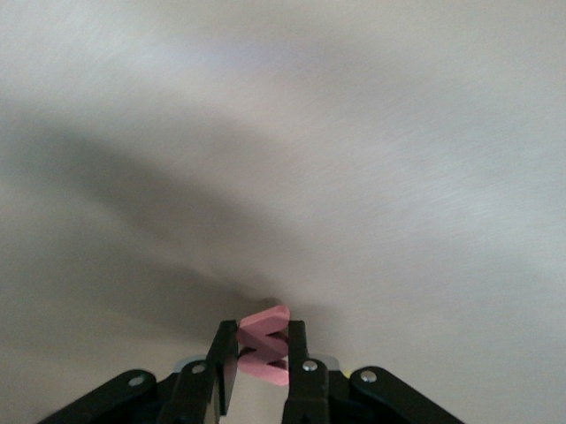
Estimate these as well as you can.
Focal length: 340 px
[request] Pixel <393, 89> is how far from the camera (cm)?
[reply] 15.2
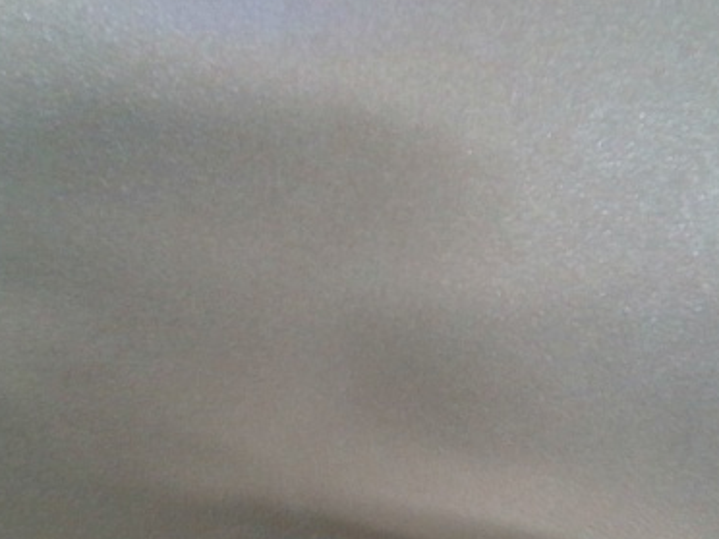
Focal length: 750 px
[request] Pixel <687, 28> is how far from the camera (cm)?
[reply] 13.0
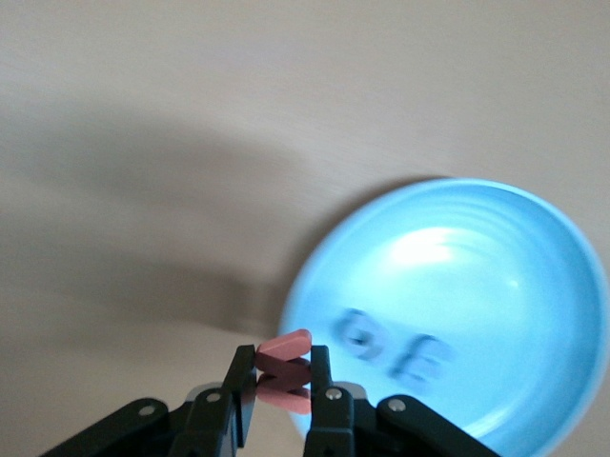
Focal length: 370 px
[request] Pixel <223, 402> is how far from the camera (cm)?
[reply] 11.4
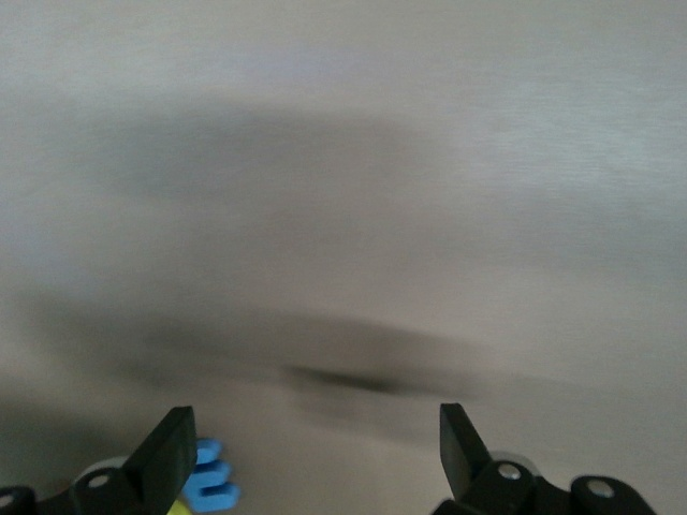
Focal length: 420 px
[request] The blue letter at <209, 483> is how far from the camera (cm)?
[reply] 20.2
